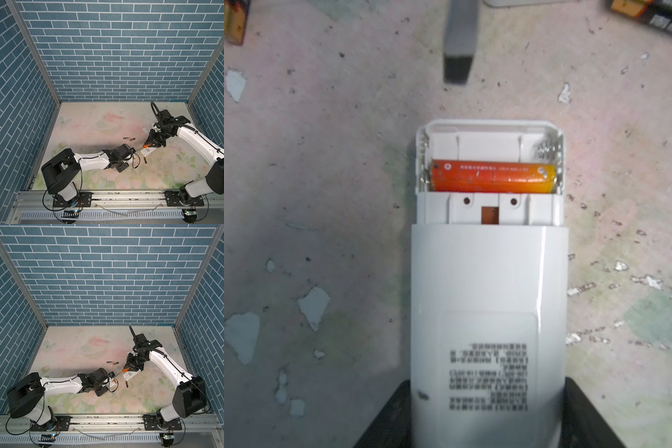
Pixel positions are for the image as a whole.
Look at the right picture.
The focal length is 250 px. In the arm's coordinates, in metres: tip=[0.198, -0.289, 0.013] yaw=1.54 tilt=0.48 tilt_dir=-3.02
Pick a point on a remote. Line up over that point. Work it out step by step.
Remote: pixel (487, 290)
Where the gripper would land: (482, 390)
Error right in the image ≈ 0.003 m
Error up in the image ≈ 0.036 m
Image right, in the arm's axes = (cos(yaw), sin(yaw)) = (cos(1.54), sin(1.54)) = (0.031, 1.000)
Image up, in the arm's axes = (-sin(yaw), cos(yaw)) = (-1.000, 0.031)
Move = error right × image right + error up × image up = 0.003 × (0.031, 1.000) + 0.036 × (-1.000, 0.031) = (-0.036, 0.004) m
New position = tip + move = (0.198, -0.289) + (-0.036, 0.004) = (0.162, -0.285) m
Distance to move = √((-0.036)² + 0.004²) = 0.036 m
Already lined up (within 0.02 m)? 0.036 ≥ 0.02, so no
